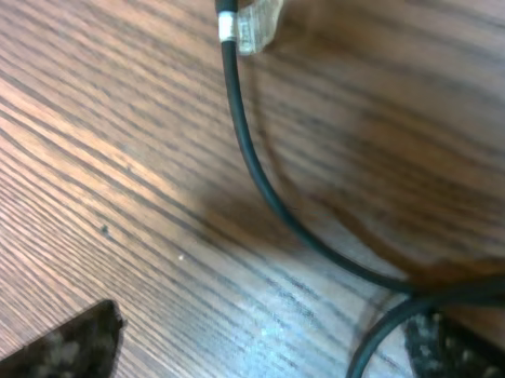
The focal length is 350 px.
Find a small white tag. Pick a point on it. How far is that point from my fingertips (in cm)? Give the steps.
Where the fingertips would meet: pixel (263, 319), depth ≈ 9.5 cm
Small white tag: pixel (250, 25), depth ≈ 9.7 cm
Ahead = object depth - fingertip depth = 9.7 - 9.5 = 0.2 cm
Right of the fingertips ≈ -0.4 cm
Down from the fingertips ≈ -8.1 cm
Distance = √(ahead² + right² + down²) = √(0.2² + (-0.4)² + (-8.1)²) = 8.1 cm
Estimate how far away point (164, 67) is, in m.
0.11
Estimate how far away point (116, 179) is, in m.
0.13
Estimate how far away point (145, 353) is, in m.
0.14
